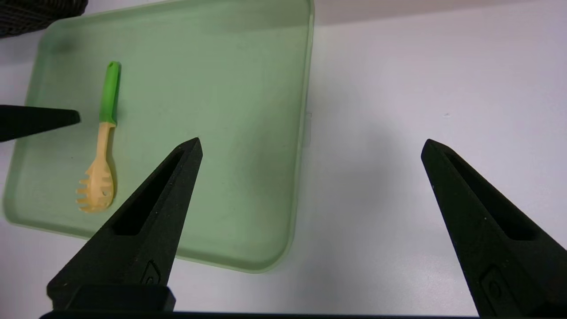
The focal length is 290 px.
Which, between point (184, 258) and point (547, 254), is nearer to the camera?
point (547, 254)

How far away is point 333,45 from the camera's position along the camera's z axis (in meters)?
0.261

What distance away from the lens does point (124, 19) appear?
35.4cm

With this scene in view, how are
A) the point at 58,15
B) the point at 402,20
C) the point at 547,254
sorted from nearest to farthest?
the point at 547,254
the point at 402,20
the point at 58,15

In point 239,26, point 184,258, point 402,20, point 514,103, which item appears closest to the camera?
point 514,103

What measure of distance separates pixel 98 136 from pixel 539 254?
0.388 m

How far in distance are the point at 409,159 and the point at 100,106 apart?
326 mm

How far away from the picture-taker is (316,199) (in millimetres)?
240

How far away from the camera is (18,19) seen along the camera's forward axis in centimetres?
37.4

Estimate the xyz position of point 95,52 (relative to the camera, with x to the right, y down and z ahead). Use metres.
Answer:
(-0.241, -0.137, 0.360)

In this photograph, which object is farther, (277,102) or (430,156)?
(277,102)

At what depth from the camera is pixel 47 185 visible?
0.346 metres

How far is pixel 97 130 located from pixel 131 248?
328 millimetres

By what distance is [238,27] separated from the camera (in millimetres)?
295

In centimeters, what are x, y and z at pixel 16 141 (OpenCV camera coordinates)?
(-34.9, -2.6, 36.9)

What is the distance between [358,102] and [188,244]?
202 millimetres

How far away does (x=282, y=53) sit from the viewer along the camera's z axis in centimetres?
27.3

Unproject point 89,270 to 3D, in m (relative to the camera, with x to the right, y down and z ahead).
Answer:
(-0.043, 0.024, 0.063)

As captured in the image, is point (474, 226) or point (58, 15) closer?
point (474, 226)

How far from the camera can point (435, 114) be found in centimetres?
22.3

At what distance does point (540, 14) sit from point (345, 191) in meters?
0.195

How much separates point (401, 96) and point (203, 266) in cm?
22.7

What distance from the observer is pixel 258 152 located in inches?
10.34
